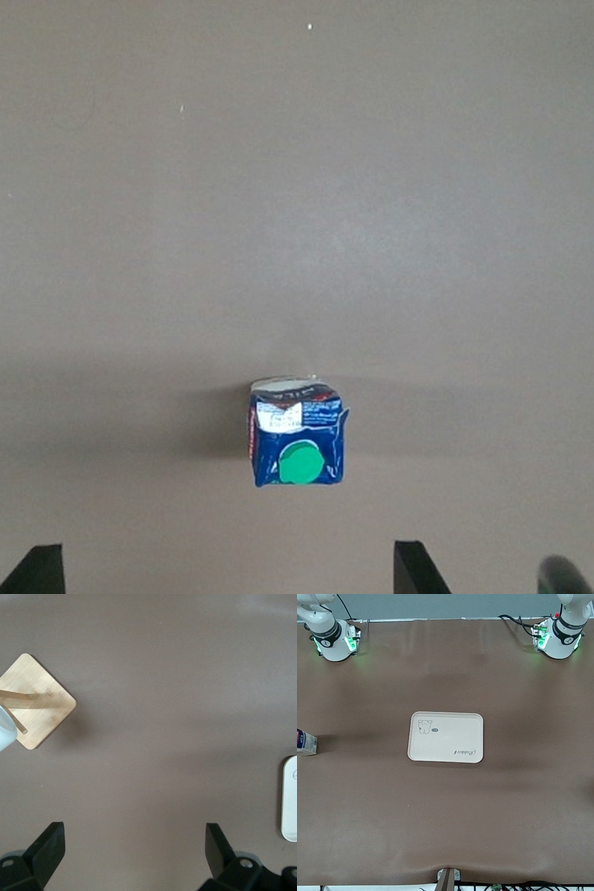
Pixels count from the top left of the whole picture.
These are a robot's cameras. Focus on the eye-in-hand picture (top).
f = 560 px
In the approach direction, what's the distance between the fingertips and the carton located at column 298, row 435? Around 25 cm
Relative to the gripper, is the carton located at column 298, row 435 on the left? No
